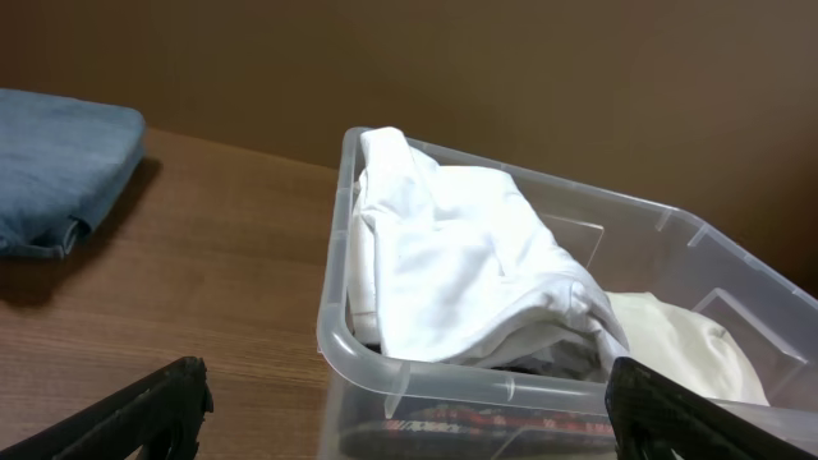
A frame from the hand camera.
<question>Move the end effector until it points at the container @ 410,409 — how far in each direction, sideways and vertical?
A. 0cm right, 6cm down B. 0cm right, 6cm up</question>
<answer>A.</answer>
<question>Relative to my gripper, is the blue cloth @ 69,138 on the left or the right?
A. left B. right</question>
<answer>A.</answer>
<question>How far ahead of your fingertips is the white cloth @ 473,294, counting only the way the gripper faces?
A. 11cm B. 17cm</question>
<answer>A.</answer>
<question>After going 62cm forward, am I still short of the blue cloth @ 69,138?
A. Yes B. No</question>
<answer>B.</answer>
<question>In the approach direction, what's the distance between the fingertips and the container @ 410,409?
A. 18cm B. 5cm C. 9cm D. 2cm</question>
<answer>B.</answer>
<question>Should the hand be moved left or right to match up with the white cloth @ 473,294?
A. left B. right</question>
<answer>B.</answer>
